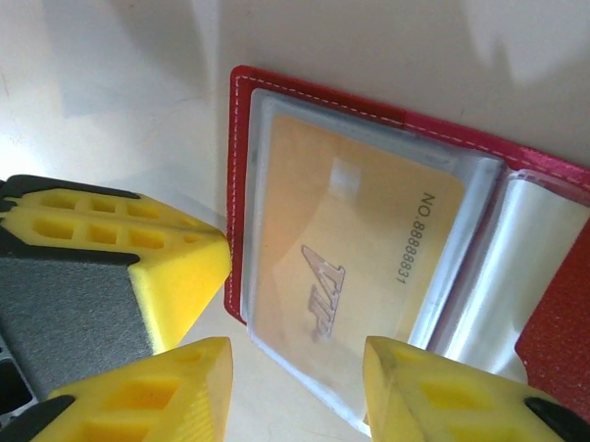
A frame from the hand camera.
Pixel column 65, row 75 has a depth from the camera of 9.0 inches.
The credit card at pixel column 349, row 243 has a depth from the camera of 4.1 inches.
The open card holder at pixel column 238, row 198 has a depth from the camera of 5.4 inches.
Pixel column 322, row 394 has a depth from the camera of 5.4 inches.
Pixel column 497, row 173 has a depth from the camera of 3.1 inches.
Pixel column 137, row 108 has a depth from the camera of 7.1 inches.
